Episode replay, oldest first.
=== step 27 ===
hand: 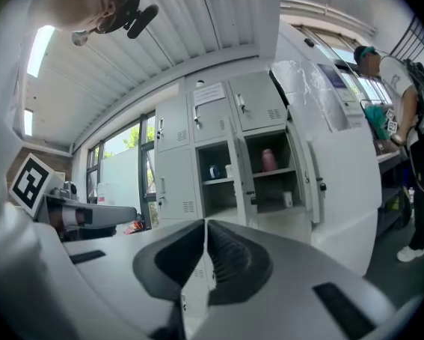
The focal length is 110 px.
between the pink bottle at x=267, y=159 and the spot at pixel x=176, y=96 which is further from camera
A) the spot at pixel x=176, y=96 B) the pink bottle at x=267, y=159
A) the spot at pixel x=176, y=96
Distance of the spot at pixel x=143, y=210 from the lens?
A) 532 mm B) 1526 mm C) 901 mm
B) 1526 mm
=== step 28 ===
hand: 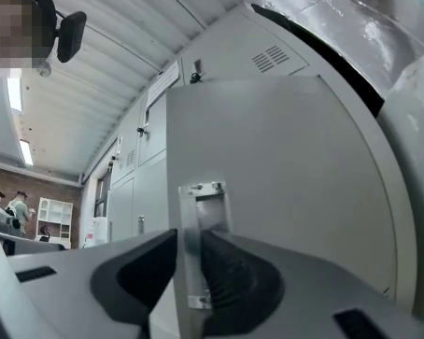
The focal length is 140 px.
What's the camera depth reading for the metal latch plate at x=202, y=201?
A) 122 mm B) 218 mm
A) 122 mm
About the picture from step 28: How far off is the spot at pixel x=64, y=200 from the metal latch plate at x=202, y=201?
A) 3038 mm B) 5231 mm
B) 5231 mm
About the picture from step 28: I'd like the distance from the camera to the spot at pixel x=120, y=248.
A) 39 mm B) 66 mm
B) 66 mm
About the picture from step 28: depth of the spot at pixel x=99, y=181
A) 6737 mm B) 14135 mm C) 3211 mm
C) 3211 mm
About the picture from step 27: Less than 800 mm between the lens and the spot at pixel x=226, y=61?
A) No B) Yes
A) No
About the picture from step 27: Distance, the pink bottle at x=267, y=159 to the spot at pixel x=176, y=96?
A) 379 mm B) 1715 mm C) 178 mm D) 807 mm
D) 807 mm
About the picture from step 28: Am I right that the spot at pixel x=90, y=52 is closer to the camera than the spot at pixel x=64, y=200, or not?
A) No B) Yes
B) Yes
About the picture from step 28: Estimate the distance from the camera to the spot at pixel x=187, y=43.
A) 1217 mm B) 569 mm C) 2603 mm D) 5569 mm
A) 1217 mm
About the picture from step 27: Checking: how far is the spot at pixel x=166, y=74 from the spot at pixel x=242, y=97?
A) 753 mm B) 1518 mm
B) 1518 mm
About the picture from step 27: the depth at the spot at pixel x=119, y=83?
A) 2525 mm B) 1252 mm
B) 1252 mm
